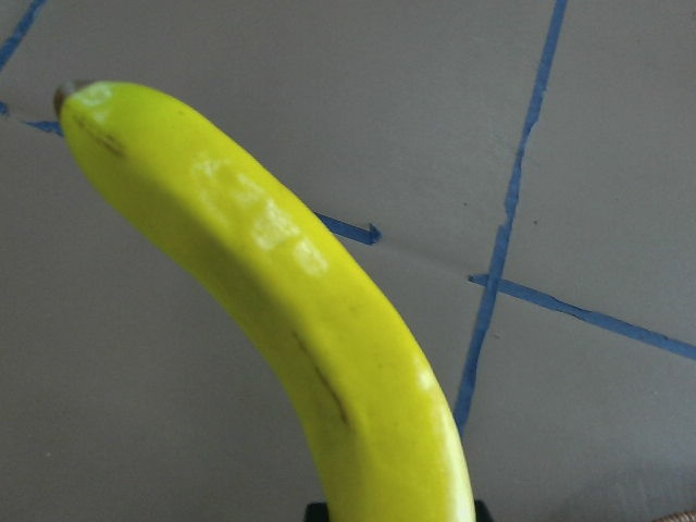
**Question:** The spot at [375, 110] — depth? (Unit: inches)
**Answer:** Its depth is about 15.6 inches.

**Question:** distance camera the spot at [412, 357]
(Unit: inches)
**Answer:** That's 5.0 inches.

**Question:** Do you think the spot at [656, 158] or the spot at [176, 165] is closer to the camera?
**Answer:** That would be the spot at [176, 165].

